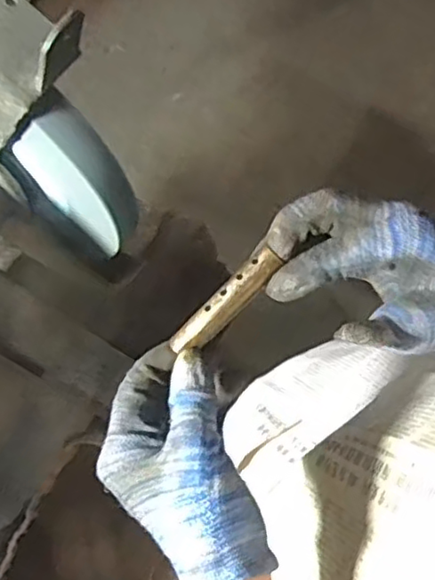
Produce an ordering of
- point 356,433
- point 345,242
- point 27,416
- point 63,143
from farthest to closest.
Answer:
point 27,416, point 356,433, point 63,143, point 345,242

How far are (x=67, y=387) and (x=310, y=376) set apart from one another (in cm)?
22.6

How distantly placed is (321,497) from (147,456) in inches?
5.61

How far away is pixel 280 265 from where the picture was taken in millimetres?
343

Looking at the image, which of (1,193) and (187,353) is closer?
(187,353)

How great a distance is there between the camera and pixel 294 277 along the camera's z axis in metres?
0.338

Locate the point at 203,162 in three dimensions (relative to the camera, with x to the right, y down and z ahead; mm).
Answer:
(-32, -295, 1552)

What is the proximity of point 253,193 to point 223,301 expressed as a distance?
1236mm

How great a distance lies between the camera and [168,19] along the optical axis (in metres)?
1.659

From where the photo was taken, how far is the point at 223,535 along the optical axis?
0.309m

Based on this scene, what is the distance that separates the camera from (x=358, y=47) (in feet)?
5.168

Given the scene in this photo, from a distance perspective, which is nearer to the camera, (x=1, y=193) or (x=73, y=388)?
(x=1, y=193)

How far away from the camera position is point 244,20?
5.538 ft

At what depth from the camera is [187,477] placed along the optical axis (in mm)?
310

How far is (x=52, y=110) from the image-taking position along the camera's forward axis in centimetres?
38.3

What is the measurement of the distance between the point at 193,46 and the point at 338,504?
1.446m

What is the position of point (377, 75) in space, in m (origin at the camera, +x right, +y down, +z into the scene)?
(0.382, -0.507, 1.585)

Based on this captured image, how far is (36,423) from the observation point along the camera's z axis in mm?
603

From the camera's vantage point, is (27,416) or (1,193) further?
(27,416)

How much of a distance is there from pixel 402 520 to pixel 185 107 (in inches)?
53.98

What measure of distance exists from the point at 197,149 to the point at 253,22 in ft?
1.301

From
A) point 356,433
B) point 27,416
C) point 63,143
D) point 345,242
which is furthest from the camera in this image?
point 27,416

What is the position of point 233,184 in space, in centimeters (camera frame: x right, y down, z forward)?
(3.9, -24.5, 155.6)
